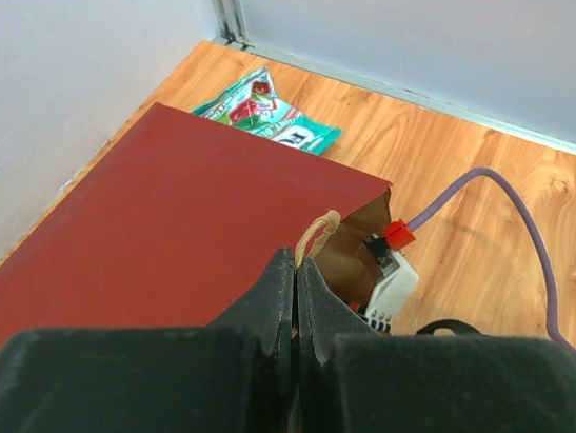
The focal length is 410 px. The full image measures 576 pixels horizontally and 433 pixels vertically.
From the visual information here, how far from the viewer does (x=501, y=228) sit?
0.441 meters

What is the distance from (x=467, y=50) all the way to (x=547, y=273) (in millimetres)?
295

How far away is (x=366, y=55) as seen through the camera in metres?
0.603

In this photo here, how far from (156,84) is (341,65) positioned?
284 mm

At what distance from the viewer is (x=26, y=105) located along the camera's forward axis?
438mm

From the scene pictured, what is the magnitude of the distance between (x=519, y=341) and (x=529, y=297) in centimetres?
43.4

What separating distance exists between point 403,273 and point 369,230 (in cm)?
4.1

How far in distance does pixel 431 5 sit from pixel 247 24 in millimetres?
303

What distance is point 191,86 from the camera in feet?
1.946

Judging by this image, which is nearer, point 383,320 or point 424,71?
point 383,320

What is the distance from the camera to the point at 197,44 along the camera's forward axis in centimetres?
63.8

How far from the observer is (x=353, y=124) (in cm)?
53.1

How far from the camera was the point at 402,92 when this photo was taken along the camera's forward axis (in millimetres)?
612

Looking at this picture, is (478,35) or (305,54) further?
(305,54)

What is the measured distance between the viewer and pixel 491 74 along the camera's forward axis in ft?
1.732

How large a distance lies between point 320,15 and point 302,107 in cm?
15.0

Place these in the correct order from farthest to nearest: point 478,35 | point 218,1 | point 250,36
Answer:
point 250,36 → point 218,1 → point 478,35

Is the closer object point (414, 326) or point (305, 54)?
point (414, 326)

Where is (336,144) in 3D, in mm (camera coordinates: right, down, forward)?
(61, -91, 518)

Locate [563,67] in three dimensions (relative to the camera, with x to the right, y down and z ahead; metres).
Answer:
(0.328, -0.177, 0.474)

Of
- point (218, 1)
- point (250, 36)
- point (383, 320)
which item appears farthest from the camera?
point (250, 36)

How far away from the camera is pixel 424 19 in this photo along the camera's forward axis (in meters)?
0.513

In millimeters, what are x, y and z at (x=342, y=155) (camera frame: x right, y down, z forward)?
(68, -76, 509)
